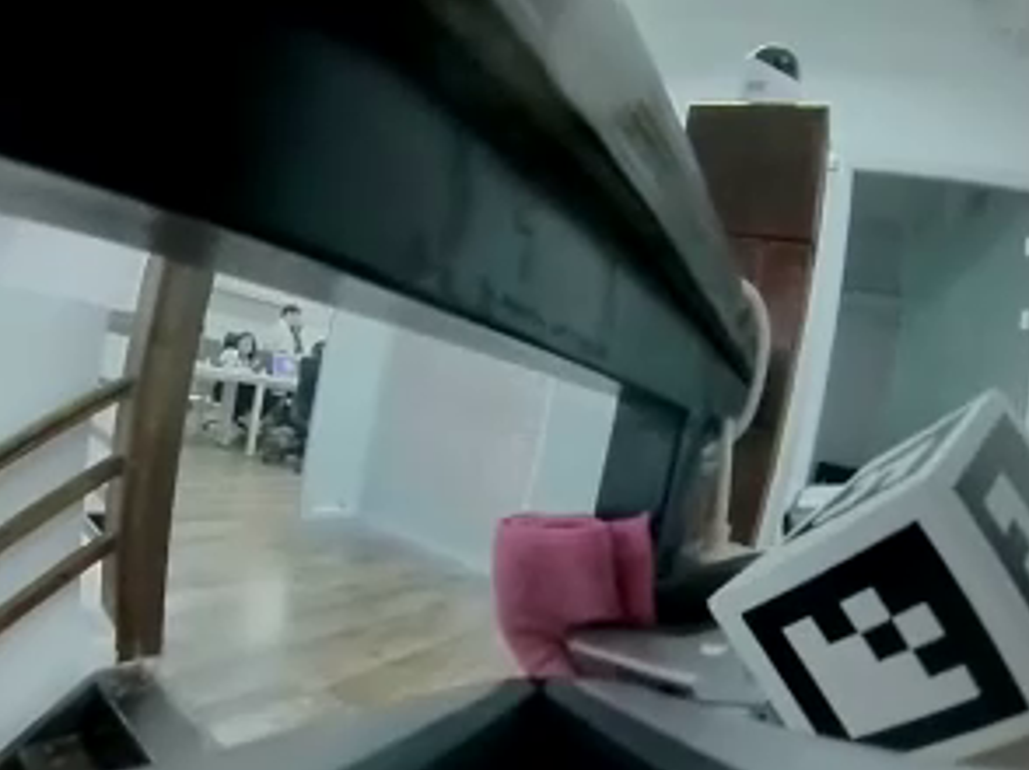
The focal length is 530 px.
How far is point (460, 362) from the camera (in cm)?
275.2
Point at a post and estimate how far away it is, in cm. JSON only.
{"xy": [169, 313], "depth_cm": 103.2}
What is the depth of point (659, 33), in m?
2.231
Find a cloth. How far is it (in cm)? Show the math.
Location: (565, 575)
Endpoints: (495, 596), (652, 596)
Size in pixels = 652 - 495 = 157 px
Actual size: about 6.3 cm
Distance from the camera = focal length * actual size / size in pixels = 530 * 6.3 / 157 = 21.3 cm
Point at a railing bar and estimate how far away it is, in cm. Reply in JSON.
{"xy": [68, 568], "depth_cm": 96.1}
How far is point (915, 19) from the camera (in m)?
1.661
